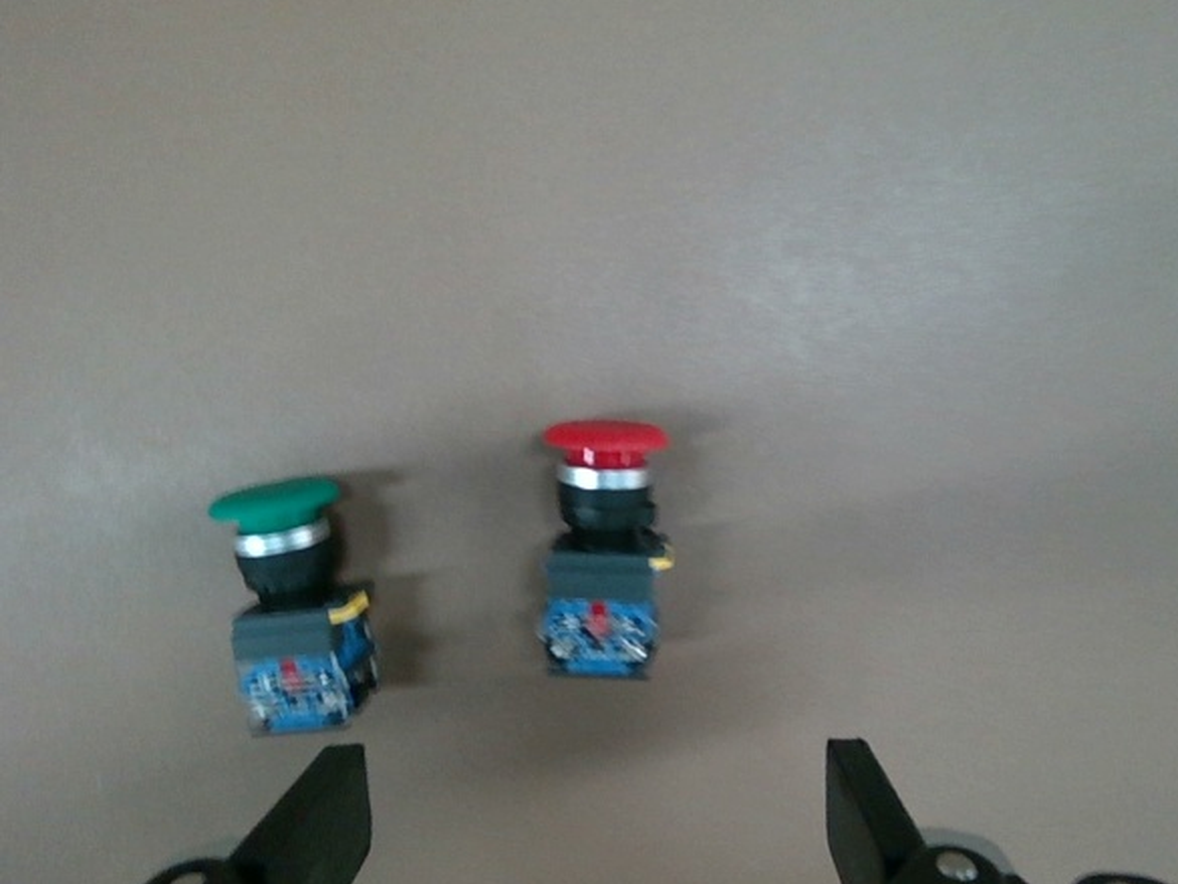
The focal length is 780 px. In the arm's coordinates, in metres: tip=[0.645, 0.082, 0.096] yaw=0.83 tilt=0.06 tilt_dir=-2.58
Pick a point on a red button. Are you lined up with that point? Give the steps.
Red button: at (603, 570)
Going straight down, the gripper lands at: (626, 637)
Offset right in the picture ≈ -0.007 m
Offset up in the picture ≈ 0.021 m
Picture right, in the arm's axes = (cos(yaw), sin(yaw)) = (cos(0.83), sin(0.83)) = (0.675, 0.738)
Picture up, in the arm's axes = (-sin(yaw), cos(yaw)) = (-0.738, 0.675)
Move = offset right × picture right + offset up × picture up = -0.007 × (0.675, 0.738) + 0.021 × (-0.738, 0.675) = (-0.020, 0.009) m
Target = tip + move = (0.645, 0.082) + (-0.020, 0.009) = (0.625, 0.091) m
Length of the move = √((-0.020)² + 0.009²) = 0.022 m
Lined up (within 0.02 m)? 0.022 ≥ 0.02, so no
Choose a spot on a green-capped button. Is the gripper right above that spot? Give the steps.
Green-capped button: at (295, 611)
Going straight down, the gripper lands at: (626, 637)
Offset right in the picture ≈ -0.107 m
Offset up in the picture ≈ 0.008 m
Picture right, in the arm's axes = (cos(yaw), sin(yaw)) = (cos(0.83), sin(0.83)) = (0.675, 0.738)
Picture up, in the arm's axes = (-sin(yaw), cos(yaw)) = (-0.738, 0.675)
Move = offset right × picture right + offset up × picture up = -0.107 × (0.675, 0.738) + 0.008 × (-0.738, 0.675) = (-0.078, -0.074) m
Target = tip + move = (0.645, 0.082) + (-0.078, -0.074) = (0.567, 0.008) m
Length of the move = √((-0.078)² + (-0.074)²) = 0.108 m
Lined up (within 0.02 m)? 0.108 ≥ 0.02, so no
